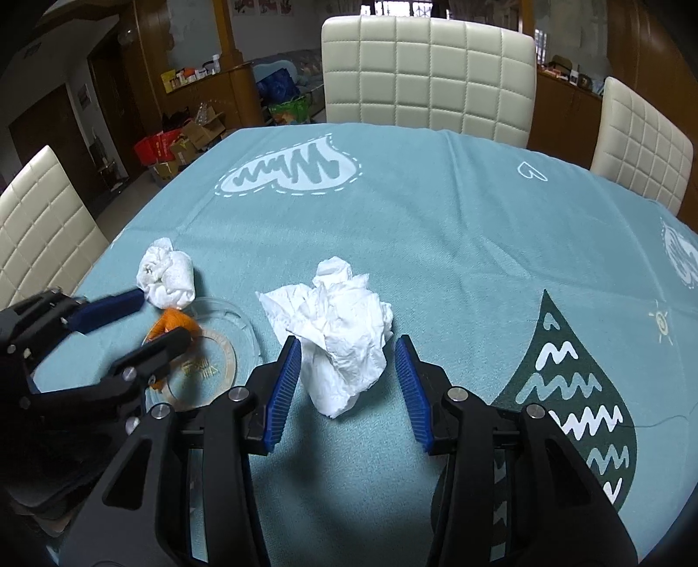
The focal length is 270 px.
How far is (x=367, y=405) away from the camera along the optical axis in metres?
0.120

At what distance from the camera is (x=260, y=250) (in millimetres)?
195

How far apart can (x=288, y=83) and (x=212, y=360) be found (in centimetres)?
269.4

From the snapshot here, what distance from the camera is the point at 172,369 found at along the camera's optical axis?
0.135 metres

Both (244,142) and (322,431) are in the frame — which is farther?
(244,142)

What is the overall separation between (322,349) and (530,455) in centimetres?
9.4

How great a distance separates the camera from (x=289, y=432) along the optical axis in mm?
114

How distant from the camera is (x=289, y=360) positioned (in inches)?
3.86

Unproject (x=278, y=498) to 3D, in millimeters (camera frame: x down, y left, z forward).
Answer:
(102, 32, 91)

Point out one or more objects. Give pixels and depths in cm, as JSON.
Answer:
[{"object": "table", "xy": [436, 209], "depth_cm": 21.0}, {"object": "peel", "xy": [174, 322], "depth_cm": 13.1}]

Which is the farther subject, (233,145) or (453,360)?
(233,145)

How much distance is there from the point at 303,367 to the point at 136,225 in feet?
0.968

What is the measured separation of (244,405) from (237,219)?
0.633 feet

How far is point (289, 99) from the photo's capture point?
2.056 meters

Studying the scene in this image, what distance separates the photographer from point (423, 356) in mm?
134

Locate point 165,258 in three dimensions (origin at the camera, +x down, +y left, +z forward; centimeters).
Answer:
(-1.5, 13.1, 16.0)

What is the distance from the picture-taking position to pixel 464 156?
0.898 ft
